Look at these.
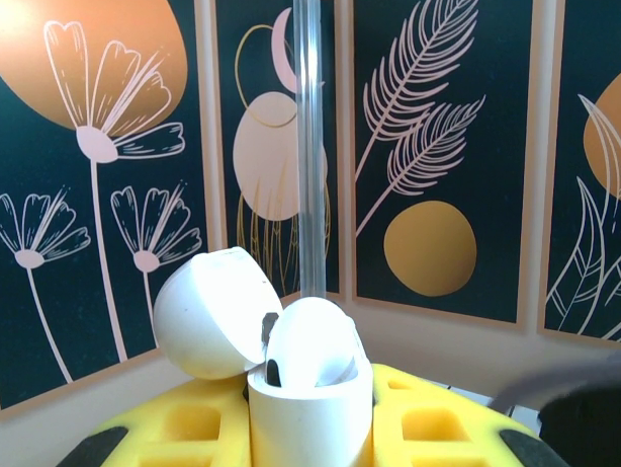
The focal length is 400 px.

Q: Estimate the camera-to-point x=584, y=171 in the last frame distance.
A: The camera is 0.593 metres from point x=584, y=171 in the last frame.
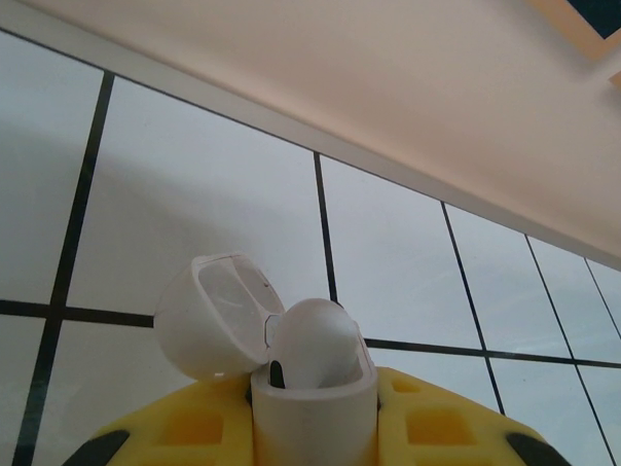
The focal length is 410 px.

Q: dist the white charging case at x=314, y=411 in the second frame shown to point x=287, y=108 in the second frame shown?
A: Looks like 0.186 metres.
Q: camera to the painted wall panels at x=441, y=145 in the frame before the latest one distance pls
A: 0.710 metres or so.
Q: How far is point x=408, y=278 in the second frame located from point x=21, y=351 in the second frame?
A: Around 0.164 metres, point to point.
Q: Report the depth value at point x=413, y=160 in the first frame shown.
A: I'd estimate 0.744 metres.
